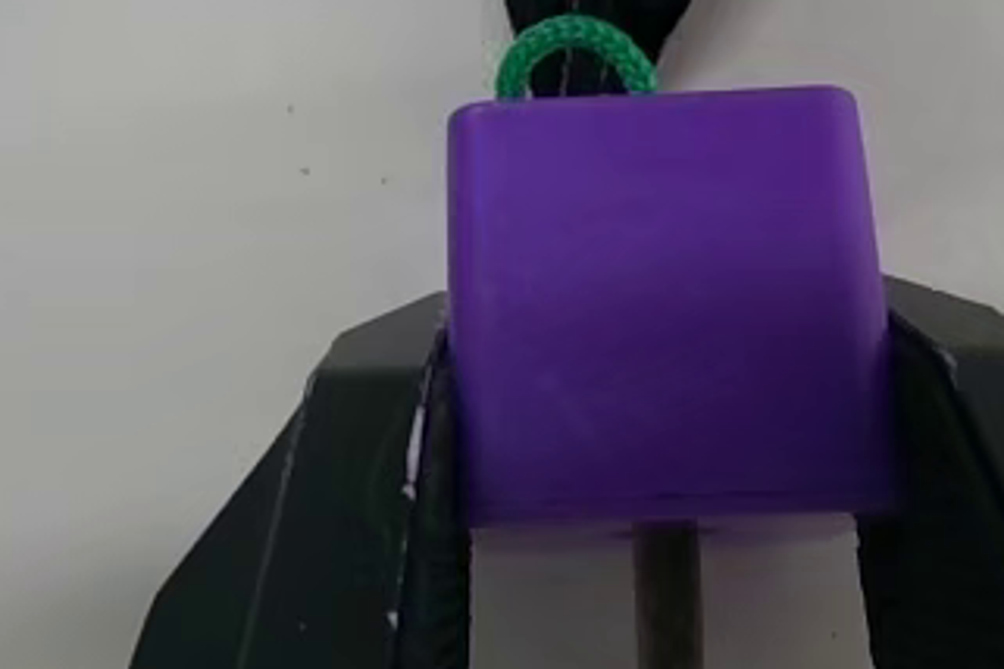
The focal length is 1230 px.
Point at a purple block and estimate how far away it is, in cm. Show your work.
Location: (661, 307)
Endpoints: (453, 318), (884, 299)
Size in pixels = sqrt((884 - 453)^2 + (318 - 299)^2) = 431 px
Actual size ≈ 2.8 cm
Distance = focal length * actual size / size in pixels = 1230 * 2.8 / 431 = 8.0 cm
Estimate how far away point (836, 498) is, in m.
0.075
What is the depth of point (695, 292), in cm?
7.9
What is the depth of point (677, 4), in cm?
10.0
